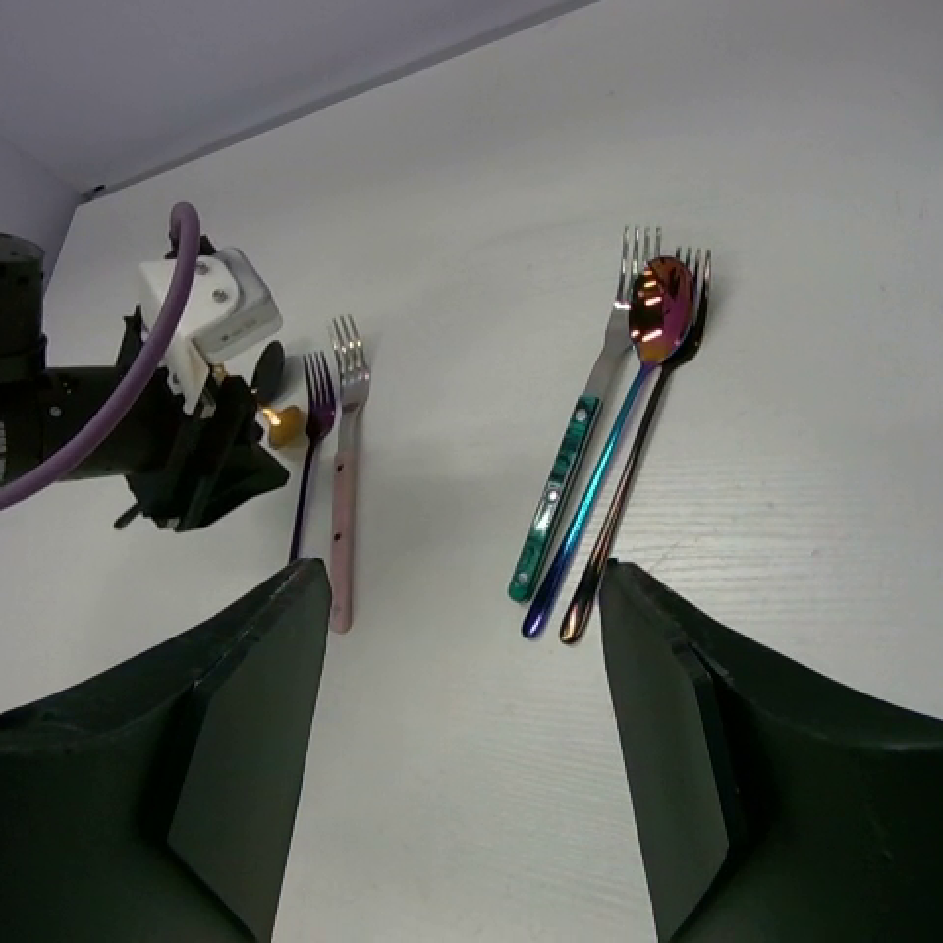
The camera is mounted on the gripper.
**How much lateral travel brings the tool tip in line with the teal-handled fork seen at (572, 460)?**
right by 2.2 inches

**The iridescent spoon seen at (665, 315) is on the left or the right of the end effector?**
right

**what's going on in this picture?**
a gripper hovers over a white surface with several forks and spoons laid out on it, while another robot arm with a purple cable reaches in from the left.

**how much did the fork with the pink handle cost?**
can't tell from a photo

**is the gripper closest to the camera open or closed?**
it's open

**How far to the side of the end effector does the point seen at (582, 517) lie?**
right by 2.4 inches

